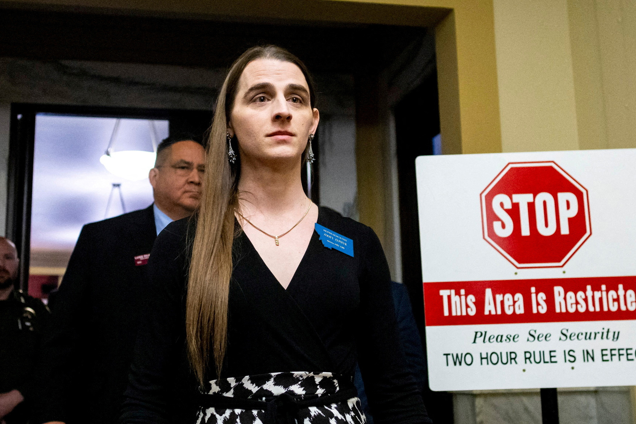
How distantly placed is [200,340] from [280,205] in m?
0.31

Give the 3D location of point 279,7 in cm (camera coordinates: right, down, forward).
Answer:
(-17, -91, 314)

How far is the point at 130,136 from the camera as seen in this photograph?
6.15 metres

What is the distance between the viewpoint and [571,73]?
126 inches

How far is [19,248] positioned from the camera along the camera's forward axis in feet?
14.5

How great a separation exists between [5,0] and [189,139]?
0.98 metres

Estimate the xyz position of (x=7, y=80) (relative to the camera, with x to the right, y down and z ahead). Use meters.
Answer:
(-1.97, -0.84, 4.39)

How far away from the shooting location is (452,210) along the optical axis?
6.62ft

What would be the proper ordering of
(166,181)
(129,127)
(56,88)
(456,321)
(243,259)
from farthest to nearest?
(129,127) > (56,88) > (166,181) > (456,321) > (243,259)

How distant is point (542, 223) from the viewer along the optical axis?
6.59ft

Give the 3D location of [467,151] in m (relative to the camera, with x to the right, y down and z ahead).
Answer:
(0.63, -0.26, 3.03)

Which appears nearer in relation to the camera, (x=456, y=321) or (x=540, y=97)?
(x=456, y=321)

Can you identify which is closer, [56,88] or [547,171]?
[547,171]

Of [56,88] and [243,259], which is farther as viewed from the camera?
[56,88]

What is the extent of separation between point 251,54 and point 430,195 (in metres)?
0.80

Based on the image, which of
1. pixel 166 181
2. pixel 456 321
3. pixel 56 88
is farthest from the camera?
pixel 56 88

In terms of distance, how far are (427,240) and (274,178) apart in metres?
0.77

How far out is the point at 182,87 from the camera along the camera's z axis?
183 inches

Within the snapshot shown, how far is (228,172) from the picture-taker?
4.57 feet

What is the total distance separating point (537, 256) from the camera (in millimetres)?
1989

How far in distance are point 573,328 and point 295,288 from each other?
1051mm

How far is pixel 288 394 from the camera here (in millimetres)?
1180

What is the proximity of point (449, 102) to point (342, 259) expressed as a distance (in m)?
2.04
